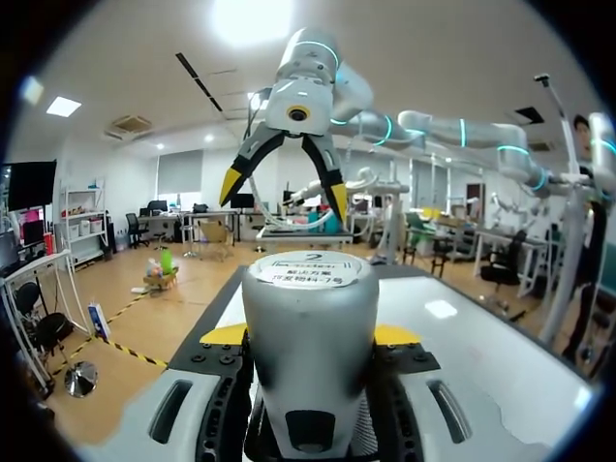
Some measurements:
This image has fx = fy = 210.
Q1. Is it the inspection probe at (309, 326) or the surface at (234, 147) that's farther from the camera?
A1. The surface at (234, 147).

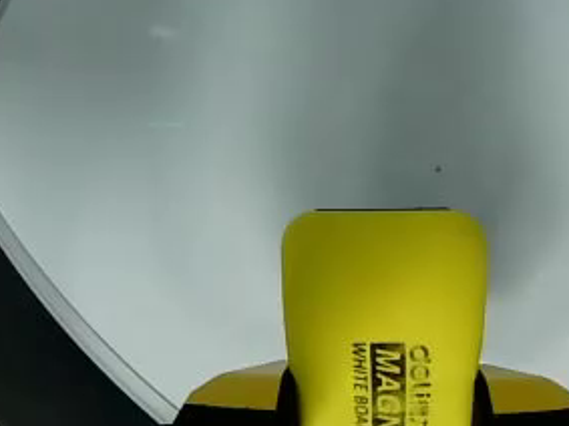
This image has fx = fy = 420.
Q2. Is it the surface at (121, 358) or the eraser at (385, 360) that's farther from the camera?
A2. The surface at (121, 358).

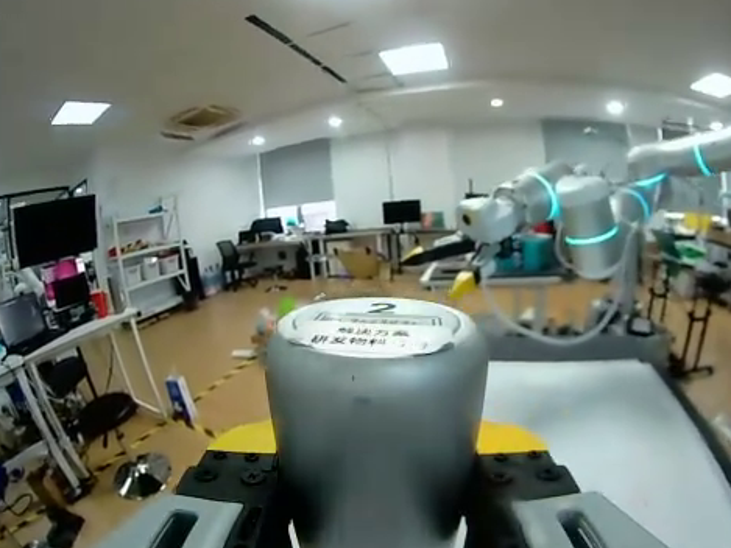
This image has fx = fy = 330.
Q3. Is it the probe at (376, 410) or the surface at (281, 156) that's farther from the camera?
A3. The surface at (281, 156).

